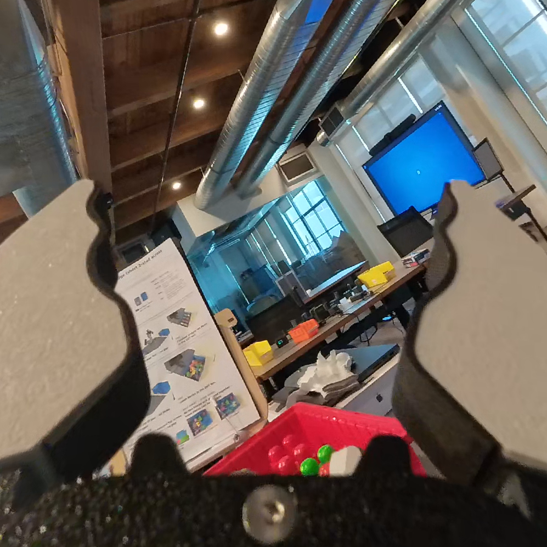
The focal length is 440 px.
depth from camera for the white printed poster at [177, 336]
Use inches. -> 39.4
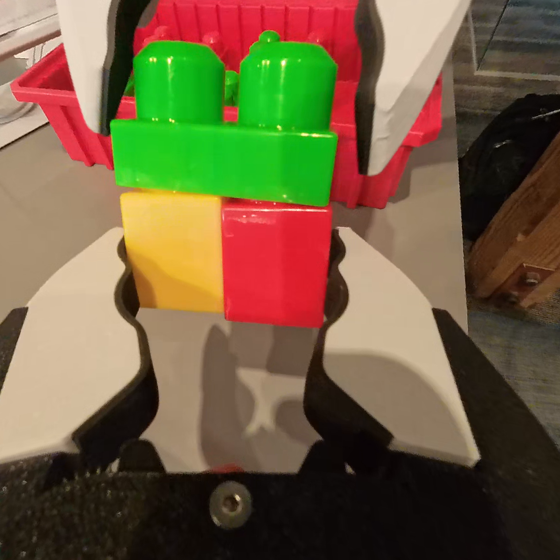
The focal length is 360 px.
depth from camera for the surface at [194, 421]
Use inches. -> 10.2
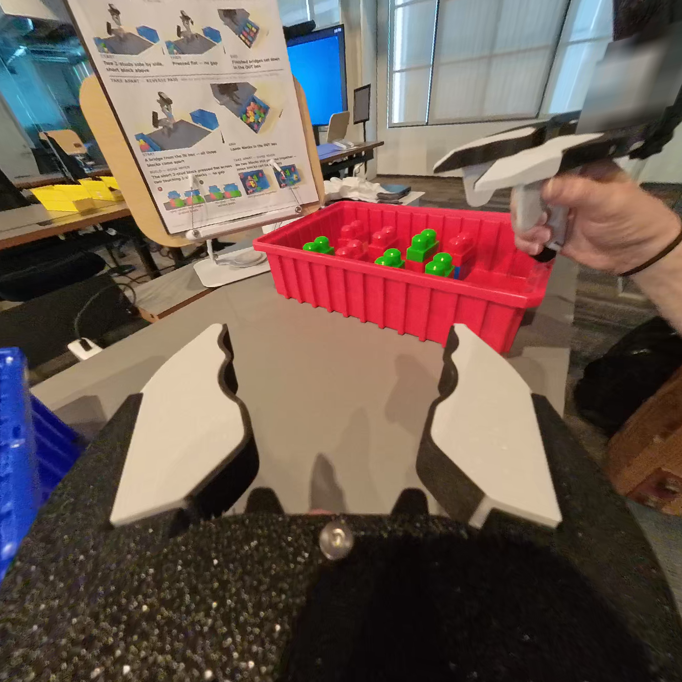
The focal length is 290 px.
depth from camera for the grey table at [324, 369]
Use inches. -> 14.6
